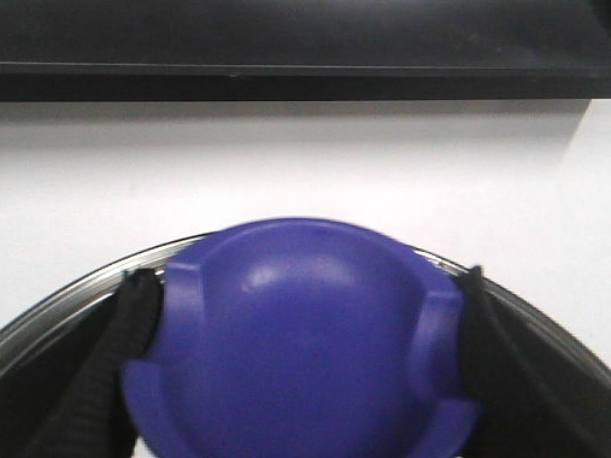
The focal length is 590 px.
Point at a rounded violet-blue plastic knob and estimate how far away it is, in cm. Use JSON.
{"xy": [306, 340], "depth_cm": 11.2}
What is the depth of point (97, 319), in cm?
8.8
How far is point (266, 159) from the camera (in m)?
0.43
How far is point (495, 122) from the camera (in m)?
0.48
